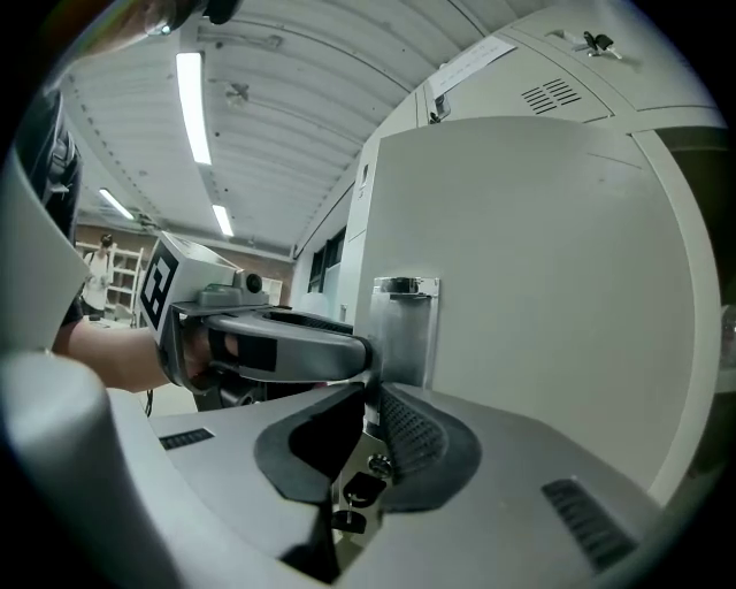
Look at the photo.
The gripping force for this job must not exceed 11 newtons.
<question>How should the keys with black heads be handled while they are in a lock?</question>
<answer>Gently, without bending them</answer>
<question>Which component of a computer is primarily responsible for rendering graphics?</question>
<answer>The graphics processing unit</answer>
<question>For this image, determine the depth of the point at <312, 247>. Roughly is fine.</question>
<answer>392 centimetres.</answer>
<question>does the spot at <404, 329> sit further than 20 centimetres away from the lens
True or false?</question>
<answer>False.</answer>
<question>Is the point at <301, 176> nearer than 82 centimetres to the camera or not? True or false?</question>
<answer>False.</answer>
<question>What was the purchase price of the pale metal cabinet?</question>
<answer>Cannot be determined from the photo</answer>
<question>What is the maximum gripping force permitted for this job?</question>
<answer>The maximum permitted gripping force is 11 newtons.</answer>
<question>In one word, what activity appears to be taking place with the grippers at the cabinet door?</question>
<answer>Manipulation</answer>
